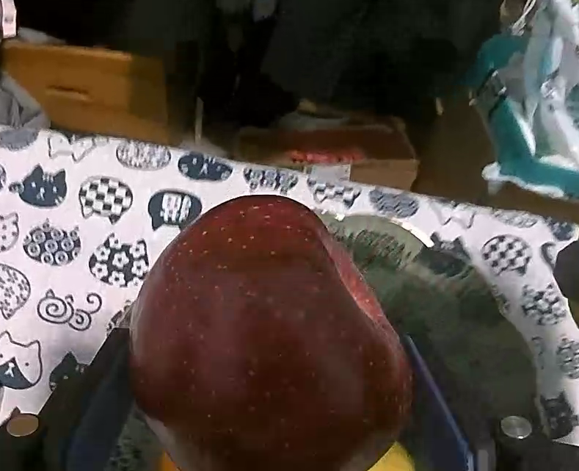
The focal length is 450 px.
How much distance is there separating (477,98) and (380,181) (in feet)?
0.70

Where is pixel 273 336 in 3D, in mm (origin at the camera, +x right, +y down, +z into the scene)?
(-3, 18, 77)

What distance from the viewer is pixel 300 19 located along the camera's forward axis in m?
0.44

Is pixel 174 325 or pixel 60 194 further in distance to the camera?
pixel 60 194

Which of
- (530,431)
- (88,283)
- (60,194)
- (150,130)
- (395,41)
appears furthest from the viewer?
(150,130)

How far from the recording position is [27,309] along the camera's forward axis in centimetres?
25.9

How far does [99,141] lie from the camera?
32.5cm

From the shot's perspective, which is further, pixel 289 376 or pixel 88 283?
pixel 88 283

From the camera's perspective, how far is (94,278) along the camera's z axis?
0.919ft

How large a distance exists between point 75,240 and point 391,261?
22.4cm

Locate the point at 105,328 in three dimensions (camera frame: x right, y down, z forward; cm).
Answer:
(-11.7, 6.1, 26.8)

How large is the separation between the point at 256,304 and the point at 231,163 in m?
0.27

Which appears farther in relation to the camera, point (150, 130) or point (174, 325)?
point (150, 130)

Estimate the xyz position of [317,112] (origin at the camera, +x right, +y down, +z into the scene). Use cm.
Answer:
(5.2, -22.5, 80.2)

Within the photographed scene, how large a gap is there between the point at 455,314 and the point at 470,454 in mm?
223

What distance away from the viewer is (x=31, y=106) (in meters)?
0.70

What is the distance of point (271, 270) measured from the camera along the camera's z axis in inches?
3.28

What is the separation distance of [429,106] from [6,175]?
2.052ft

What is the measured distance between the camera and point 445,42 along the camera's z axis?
1.739ft

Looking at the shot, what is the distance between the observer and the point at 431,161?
682 mm

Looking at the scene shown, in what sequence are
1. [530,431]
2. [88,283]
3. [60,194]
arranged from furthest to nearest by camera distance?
[60,194] > [88,283] > [530,431]

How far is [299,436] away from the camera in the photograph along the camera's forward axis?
3.07 inches

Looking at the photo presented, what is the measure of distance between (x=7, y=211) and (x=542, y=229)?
42.7 cm
